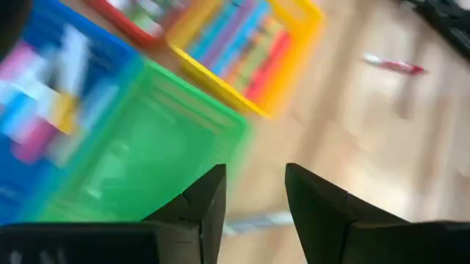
Q: Lateral shift needed to align the end effector with the square blue plastic bin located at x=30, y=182 (mm)? Answer in JSON. Count right as positive.
A: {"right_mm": -173}
Q: Lateral shift needed to align the end effector with the pink-capped marker located at x=402, y=67 (mm)? Answer in JSON. Use signs: + is right.
A: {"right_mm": 269}
Q: How far ahead of your fingertips is the square blue plastic bin, counting only the way the gripper faces (mm)? Answer in JSON.
A: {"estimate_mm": 64}
Q: I'd like to know the vertical offset, gripper frame, from my fingers' line to the square blue plastic bin. (in mm) Answer in JSON. Count up as positive.
A: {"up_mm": -43}
Q: What is the depth gap between the gripper fingertips and the pink-capped marker located at x=402, y=67, along the approach direction only (mm)? Answer in JSON.
A: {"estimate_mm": 319}
